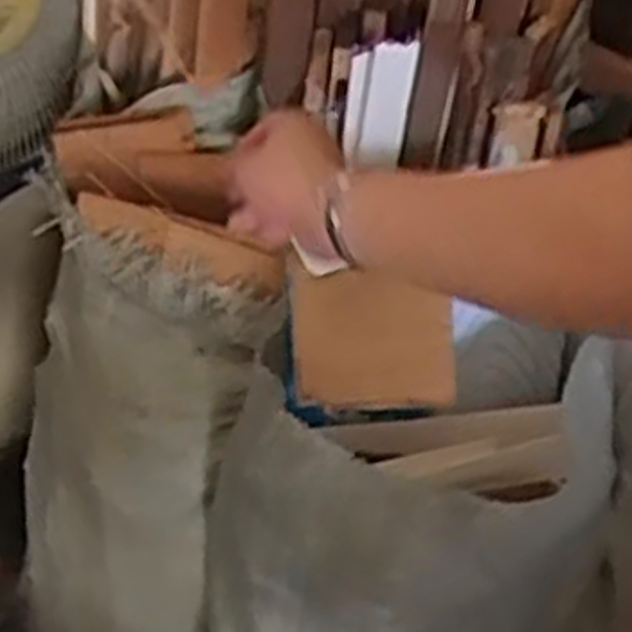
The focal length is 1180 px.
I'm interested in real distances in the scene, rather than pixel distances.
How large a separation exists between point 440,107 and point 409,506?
42.2 centimetres

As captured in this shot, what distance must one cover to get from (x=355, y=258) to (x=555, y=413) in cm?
44.3

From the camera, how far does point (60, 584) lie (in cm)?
130.7

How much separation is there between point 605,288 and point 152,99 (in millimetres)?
690

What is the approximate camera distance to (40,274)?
1537mm

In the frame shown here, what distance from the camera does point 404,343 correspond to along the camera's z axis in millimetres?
966

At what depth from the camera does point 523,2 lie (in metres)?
1.199

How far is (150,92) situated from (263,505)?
0.443 meters

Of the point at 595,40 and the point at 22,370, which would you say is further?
the point at 22,370

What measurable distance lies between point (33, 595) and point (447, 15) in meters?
0.783

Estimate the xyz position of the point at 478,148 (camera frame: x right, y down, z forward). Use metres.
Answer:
(0.153, -0.158, 1.159)

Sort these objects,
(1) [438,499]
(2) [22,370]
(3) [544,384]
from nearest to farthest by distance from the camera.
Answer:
(1) [438,499], (3) [544,384], (2) [22,370]

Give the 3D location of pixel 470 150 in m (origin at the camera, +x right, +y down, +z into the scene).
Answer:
(0.146, -0.156, 1.153)

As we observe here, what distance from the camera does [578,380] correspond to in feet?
3.118

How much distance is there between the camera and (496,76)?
3.755ft

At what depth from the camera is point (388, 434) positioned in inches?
41.36

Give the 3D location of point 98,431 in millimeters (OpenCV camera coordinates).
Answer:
(-208, 110, 1115)

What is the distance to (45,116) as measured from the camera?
1.325 m

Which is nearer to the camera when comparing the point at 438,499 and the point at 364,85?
the point at 438,499

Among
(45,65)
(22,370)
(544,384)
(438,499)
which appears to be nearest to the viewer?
(438,499)

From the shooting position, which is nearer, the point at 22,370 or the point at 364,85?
the point at 364,85

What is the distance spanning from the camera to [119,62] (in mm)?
1235

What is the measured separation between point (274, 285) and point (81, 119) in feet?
0.876
